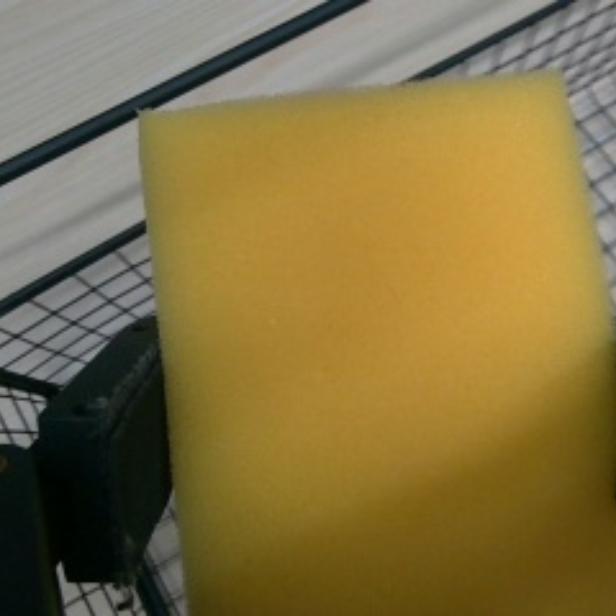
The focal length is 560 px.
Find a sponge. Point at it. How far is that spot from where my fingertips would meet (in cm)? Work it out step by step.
Where the fingertips would meet: pixel (381, 345), depth ~ 11.4 cm
Sponge: pixel (391, 365), depth ~ 7.8 cm
Forward = object depth - fingertip depth = 7.8 - 11.4 = -3.6 cm
Right of the fingertips ~ -0.2 cm
Down from the fingertips ~ 0.1 cm
Distance = sqrt(forward**2 + right**2 + down**2) = sqrt((-3.6)**2 + (-0.2)**2 + 0.1**2) = 3.6 cm
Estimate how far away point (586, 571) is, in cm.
7.9
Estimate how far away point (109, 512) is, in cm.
6.5
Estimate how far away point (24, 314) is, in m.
0.227
